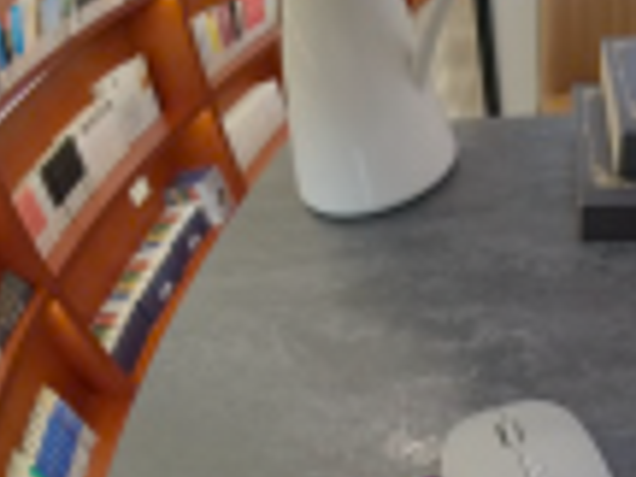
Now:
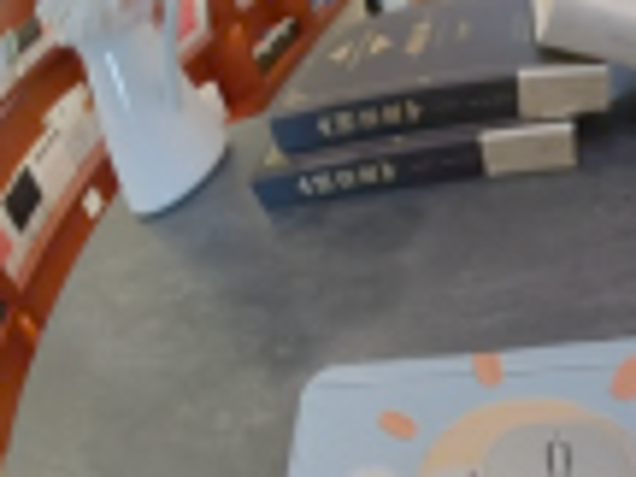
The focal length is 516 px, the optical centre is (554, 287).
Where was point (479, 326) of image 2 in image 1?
out of view
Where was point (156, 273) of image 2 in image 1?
[403, 304]
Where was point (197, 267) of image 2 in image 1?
[492, 305]
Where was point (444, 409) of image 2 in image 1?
out of view
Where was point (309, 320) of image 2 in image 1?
out of view
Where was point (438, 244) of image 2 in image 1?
out of view
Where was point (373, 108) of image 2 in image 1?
out of view
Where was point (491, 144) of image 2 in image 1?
out of view
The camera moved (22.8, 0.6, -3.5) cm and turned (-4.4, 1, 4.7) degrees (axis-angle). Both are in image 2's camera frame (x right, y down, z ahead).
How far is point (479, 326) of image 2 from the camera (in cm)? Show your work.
Same point in image 1: out of view, so can't triangulate
Depth by eye ≈ 26.3 cm
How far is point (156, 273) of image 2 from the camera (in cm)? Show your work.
Same point in image 1: (403, 304)
Lens distortion: too large to triangulate
Depth by eye ≈ 31.8 cm
